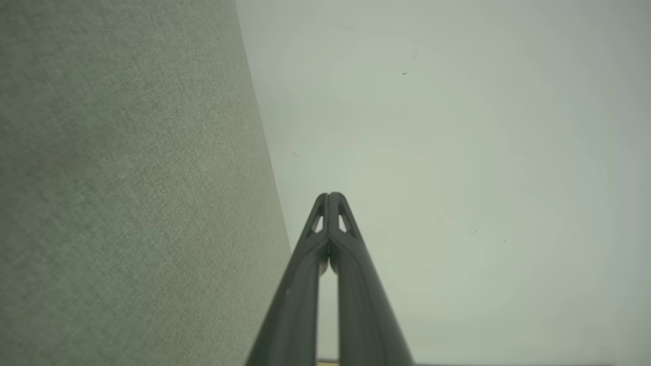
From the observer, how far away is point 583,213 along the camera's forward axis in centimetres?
52.1

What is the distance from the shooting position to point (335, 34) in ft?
1.39

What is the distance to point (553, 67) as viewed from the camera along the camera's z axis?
15.42 inches

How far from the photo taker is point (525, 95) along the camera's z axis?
41.1 centimetres

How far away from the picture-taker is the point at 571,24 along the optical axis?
0.36 meters

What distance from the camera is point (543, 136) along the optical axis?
44.0 centimetres
